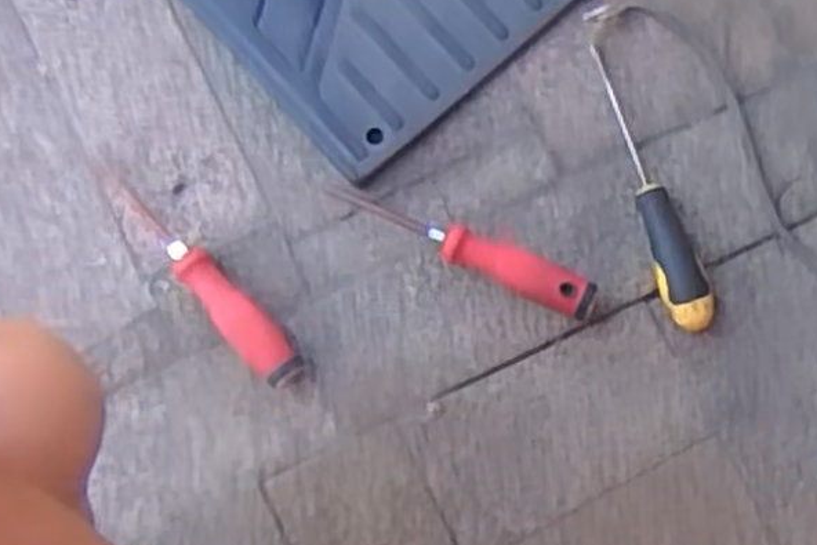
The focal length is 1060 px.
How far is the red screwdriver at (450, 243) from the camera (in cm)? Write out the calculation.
Edge pixels: (335, 188), (592, 307)
True size parallel to the image plane ≈ 20.5 cm
Size in the image = √((592 - 335)² + (307 - 188)²) = 283 px
Depth = focal length × true size / size in the image = 1060 × 20.5 / 283 = 76.8 cm
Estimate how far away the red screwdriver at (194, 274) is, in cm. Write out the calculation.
Edge pixels: (107, 170), (293, 379)
True size parallel to the image plane ≈ 20.0 cm
Size in the image = √((293 - 107)² + (379 - 170)²) = 280 px
Depth = focal length × true size / size in the image = 1060 × 20.0 / 280 = 75.7 cm
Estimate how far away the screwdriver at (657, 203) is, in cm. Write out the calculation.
Edge pixels: (590, 43), (710, 328)
True size parallel to the image plane ≈ 22.9 cm
Size in the image = √((710 - 590)² + (328 - 43)²) = 309 px
Depth = focal length × true size / size in the image = 1060 × 22.9 / 309 = 78.6 cm
